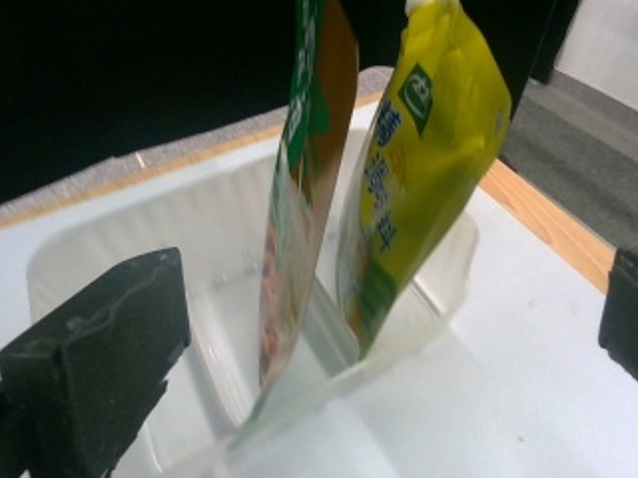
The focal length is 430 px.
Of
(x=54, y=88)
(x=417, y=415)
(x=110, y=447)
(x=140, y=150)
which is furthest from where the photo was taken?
(x=140, y=150)

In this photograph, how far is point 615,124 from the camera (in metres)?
1.466

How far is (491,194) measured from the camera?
416 mm

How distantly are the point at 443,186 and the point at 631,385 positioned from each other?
227mm

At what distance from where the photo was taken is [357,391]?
282 millimetres

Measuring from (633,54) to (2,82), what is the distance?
1.760 meters

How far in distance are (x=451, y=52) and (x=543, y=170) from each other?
4.503 feet

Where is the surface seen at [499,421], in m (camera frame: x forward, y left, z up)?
(0.262, -0.113, -0.115)

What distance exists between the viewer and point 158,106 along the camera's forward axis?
1.207m

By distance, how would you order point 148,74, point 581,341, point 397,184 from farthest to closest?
point 148,74 → point 581,341 → point 397,184

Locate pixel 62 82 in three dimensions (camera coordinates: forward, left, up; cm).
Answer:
(105.4, 59.2, 36.4)

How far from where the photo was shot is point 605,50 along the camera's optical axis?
140.0cm

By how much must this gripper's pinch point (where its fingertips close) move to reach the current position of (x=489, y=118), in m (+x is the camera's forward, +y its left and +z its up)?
(0.029, -0.039, 0.047)

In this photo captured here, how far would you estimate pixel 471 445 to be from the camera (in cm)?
25.5

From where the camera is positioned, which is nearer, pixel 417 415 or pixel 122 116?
pixel 417 415

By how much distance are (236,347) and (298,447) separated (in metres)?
0.082

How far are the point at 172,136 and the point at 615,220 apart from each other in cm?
131.2

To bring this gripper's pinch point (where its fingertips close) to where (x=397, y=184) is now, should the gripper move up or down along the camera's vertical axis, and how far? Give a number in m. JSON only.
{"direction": "up", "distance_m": 0.032}

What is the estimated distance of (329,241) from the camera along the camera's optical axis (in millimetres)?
361

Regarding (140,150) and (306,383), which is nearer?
(306,383)

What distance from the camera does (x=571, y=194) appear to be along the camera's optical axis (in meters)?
1.269

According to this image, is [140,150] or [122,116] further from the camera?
[140,150]

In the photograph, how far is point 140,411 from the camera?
2.95 inches

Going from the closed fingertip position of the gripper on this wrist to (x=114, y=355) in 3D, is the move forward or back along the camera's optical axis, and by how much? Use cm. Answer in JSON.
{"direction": "back", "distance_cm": 4.3}

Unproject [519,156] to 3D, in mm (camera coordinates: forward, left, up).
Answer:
(1397, -671, 277)

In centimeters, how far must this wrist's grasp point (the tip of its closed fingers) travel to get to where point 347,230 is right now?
15.5
